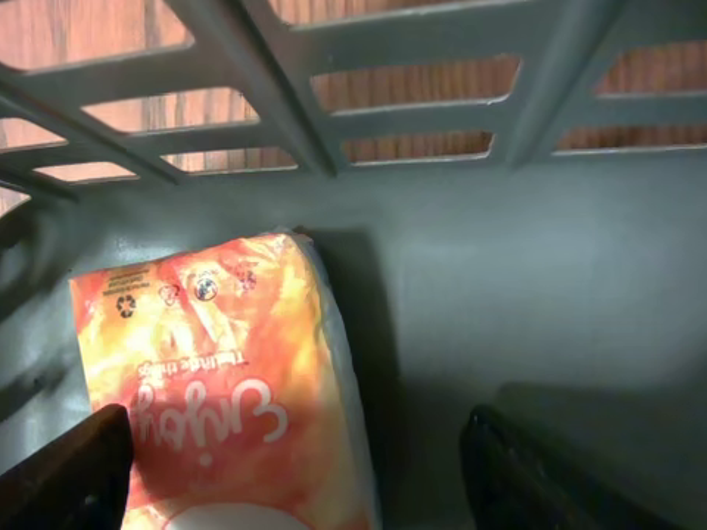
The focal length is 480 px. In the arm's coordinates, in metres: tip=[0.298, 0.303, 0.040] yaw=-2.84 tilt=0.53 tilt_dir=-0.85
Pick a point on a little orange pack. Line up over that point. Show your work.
Little orange pack: pixel (211, 330)
Going straight down, the gripper lands at: (288, 435)
Gap right in the image ≈ -0.013 m
Gap up in the image ≈ 0.021 m
Image right, in the arm's axes = (cos(yaw), sin(yaw)) = (cos(-2.84), sin(-2.84)) = (-0.955, -0.297)
Image up, in the arm's axes = (-sin(yaw), cos(yaw)) = (0.297, -0.955)
Move = gap right × image right + gap up × image up = -0.013 × (-0.955, -0.297) + 0.021 × (0.297, -0.955) = (0.019, -0.016) m
New position = tip + move = (0.298, 0.303) + (0.019, -0.016) = (0.317, 0.287) m
Distance to move = √(0.019² + (-0.016)²) = 0.025 m
Lined up already (within 0.02 m)? 0.025 ≥ 0.02, so no
